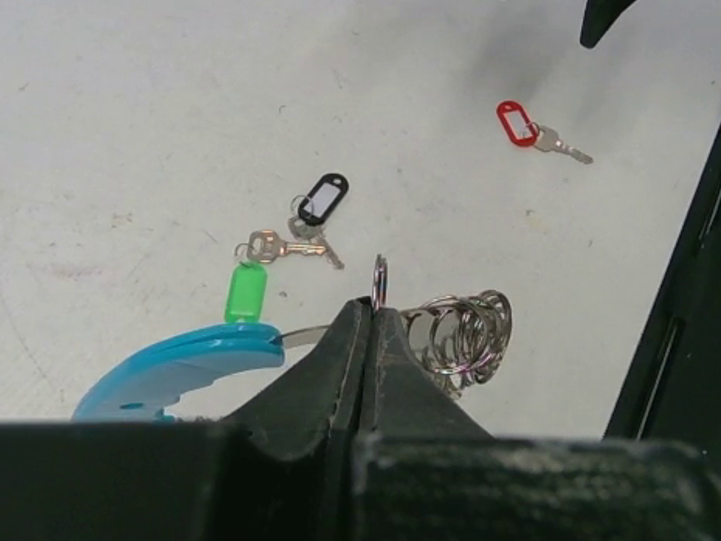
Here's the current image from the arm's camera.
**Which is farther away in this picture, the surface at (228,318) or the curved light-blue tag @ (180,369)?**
The surface at (228,318)

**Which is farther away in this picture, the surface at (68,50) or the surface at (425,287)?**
The surface at (68,50)

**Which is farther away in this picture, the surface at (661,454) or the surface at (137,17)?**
The surface at (137,17)

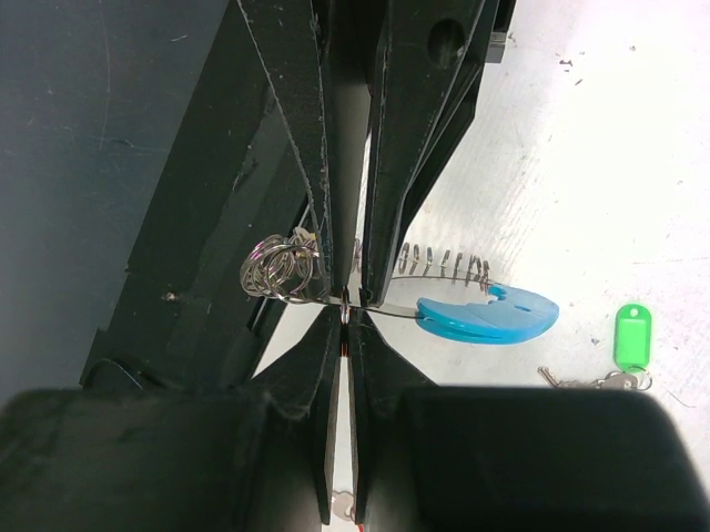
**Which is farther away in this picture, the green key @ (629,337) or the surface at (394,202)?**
The green key @ (629,337)

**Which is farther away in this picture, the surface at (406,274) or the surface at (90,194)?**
The surface at (90,194)

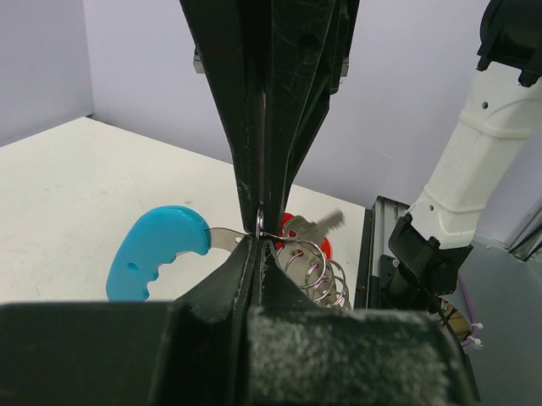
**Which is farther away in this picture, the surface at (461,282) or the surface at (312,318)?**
The surface at (461,282)

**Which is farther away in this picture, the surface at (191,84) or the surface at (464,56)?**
The surface at (191,84)

